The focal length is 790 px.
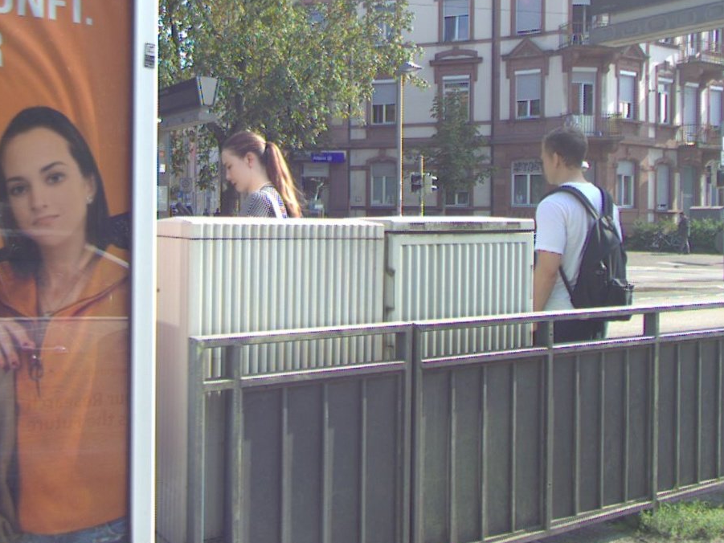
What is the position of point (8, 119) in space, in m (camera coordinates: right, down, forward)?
(-0.92, -0.38, 1.92)

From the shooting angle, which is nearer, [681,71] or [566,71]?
[566,71]

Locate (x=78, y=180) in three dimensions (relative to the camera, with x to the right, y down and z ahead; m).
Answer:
(-0.77, -0.23, 2.04)

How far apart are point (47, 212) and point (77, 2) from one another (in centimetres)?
56

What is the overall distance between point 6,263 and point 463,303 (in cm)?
181

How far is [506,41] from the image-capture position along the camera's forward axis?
35954mm

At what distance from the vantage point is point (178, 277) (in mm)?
2420

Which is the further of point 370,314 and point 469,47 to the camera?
point 469,47

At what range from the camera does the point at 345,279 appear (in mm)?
2816

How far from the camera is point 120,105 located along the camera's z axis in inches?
82.1

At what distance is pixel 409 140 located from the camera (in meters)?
37.4

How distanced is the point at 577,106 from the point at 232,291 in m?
35.1

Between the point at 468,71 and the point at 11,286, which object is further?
the point at 468,71

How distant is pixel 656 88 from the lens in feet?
127

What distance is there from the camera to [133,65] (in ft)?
6.88

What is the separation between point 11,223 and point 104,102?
415mm

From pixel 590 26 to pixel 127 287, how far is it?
476 centimetres

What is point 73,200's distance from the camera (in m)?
2.06

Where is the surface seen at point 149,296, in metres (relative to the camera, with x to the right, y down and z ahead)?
(-0.68, 0.08, 2.47)

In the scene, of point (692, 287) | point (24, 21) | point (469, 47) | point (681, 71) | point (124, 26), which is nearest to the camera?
point (24, 21)

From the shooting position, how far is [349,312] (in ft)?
9.26

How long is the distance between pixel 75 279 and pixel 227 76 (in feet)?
65.4

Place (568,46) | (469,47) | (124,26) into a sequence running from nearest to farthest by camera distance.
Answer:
(124,26) < (568,46) < (469,47)
